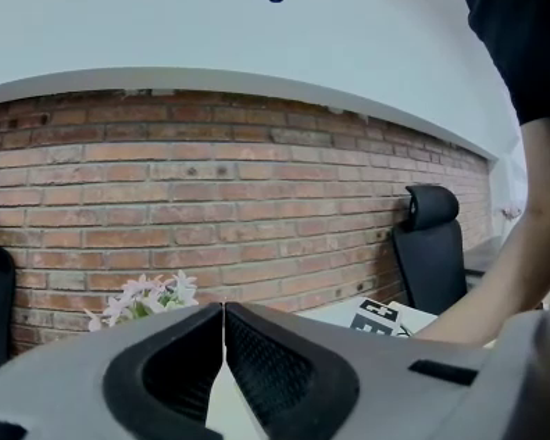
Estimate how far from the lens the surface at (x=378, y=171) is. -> Roughly 84.6 cm.
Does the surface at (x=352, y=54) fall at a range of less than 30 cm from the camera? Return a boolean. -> False
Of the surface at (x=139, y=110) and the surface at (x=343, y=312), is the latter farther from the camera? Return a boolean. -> True
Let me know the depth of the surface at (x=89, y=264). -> Roughly 40.4 cm.
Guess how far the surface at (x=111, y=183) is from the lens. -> Roughly 42.9 cm.
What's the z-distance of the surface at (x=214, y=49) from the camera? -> Roughly 40.5 cm.
